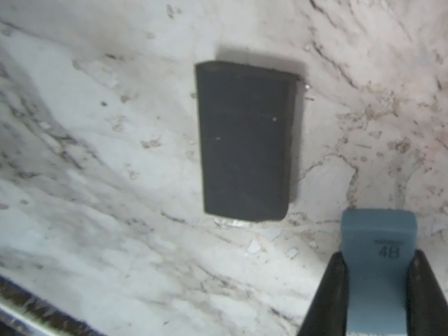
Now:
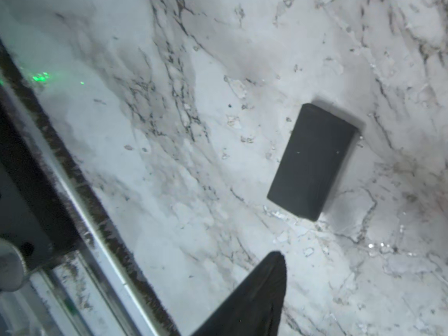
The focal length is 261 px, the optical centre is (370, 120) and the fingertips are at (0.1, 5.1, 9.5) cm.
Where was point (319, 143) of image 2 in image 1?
[243, 116]
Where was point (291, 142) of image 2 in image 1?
[203, 128]
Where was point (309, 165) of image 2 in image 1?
[239, 151]
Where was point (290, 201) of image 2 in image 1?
[237, 207]
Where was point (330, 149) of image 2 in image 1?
[263, 119]
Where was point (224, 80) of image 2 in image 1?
[75, 68]
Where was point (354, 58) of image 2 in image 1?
out of view
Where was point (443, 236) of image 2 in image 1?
out of view
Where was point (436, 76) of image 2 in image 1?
out of view
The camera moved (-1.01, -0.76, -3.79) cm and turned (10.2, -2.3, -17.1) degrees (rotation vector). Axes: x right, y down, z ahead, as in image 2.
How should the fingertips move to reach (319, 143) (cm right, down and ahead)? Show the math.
Match in image 1: (243, 116)
Lens distortion: small
With the camera's turn undone = (243, 116) rotated by (-10.2, 2.3, 17.1) degrees = (255, 127)
Shift in x = 255 − 319 = -64 px
Pixels from centre = 255 − 370 = -115 px
Depth = (focal length × move right − pixels from centre × move ahead) ÷ shift = (261 × (-1.01) − (-115) × (-3.79)) ÷ (-64) = (-263.61 − 435.85) ÷ (-64) = -699.46 ÷ (-64) = 10.9 cm
Right of the camera = (x − centre x) × depth ÷ focal length = (319 − 370) × 10.9 ÷ 261 = -2.1 cm
Down from the camera = (y − centre y) × depth ÷ focal length = (143 − 120) × 10.9 ÷ 261 = 1.0 cm
Offset = (right, down, depth) − fingertips = (-2.1, 1.0, 10.9) − (0.1, 5.1, 9.5) = (-2.2, -4.1, 1.4) cm
Between the fingers? no
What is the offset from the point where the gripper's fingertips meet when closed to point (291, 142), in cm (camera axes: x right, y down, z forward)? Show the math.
Match in image 1: (203, 128)
Lens distortion: small
With the camera's turn undone = (203, 128) rotated by (-10.2, 2.3, 17.1) degrees = (215, 126)
Shift in x = 215 − 291 = -76 px
Pixels from centre = 215 − 370 = -155 px
Depth = (focal length × move right − pixels from centre × move ahead) ÷ shift = (261 × (-1.01) − (-155) × (-3.79)) ÷ (-76) = (-263.61 − 587.45) ÷ (-76) = -851.06 ÷ (-76) = 11.2 cm
Right of the camera = (x − centre x) × depth ÷ focal length = (291 − 370) × 11.2 ÷ 261 = -3.4 cm
Down from the camera = (y − centre y) × depth ÷ focal length = (142 − 120) × 11.2 ÷ 261 = 0.9 cm
Offset = (right, down, depth) − fingertips = (-3.4, 0.9, 11.2) − (0.1, 5.1, 9.5) = (-3.5, -4.2, 1.7) cm
Between the fingers? no
